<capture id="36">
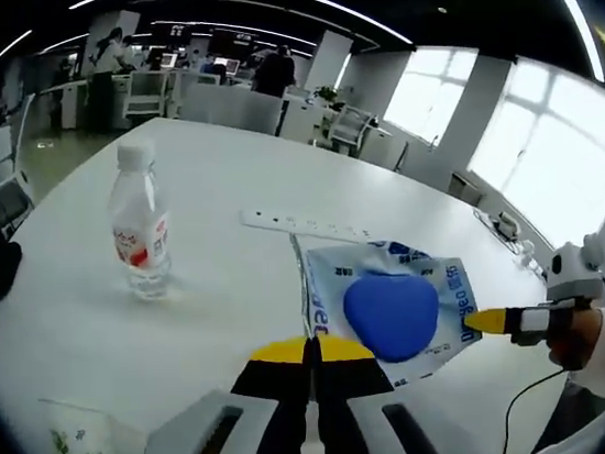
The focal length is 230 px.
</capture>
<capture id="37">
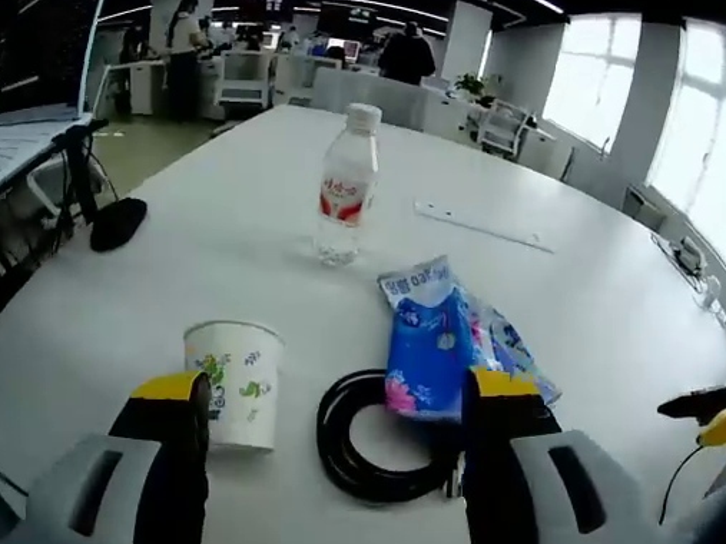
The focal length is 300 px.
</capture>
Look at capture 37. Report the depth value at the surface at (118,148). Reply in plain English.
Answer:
Its depth is about 202 cm.
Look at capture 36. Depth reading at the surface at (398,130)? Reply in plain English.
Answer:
Approximately 353 cm.
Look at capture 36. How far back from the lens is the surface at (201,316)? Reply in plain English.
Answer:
Roughly 23 cm.
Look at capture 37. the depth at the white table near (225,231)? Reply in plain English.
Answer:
It's about 34 cm away.
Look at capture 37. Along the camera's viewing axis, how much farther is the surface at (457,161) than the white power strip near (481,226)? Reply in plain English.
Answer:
I'd say 28 cm.
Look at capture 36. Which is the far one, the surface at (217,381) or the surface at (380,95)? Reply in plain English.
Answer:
The surface at (380,95) sits farther back.
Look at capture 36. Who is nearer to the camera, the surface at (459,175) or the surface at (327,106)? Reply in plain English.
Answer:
The closer one is the surface at (459,175).
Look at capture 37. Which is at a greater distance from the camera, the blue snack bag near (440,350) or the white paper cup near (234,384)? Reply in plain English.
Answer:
The blue snack bag, it's more distant.
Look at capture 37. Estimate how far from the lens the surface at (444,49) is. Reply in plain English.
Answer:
I'd say 445 cm.
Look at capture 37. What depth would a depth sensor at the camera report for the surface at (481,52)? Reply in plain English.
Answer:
Somewhere near 434 cm.
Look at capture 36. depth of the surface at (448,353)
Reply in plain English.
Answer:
Approximately 16 cm.
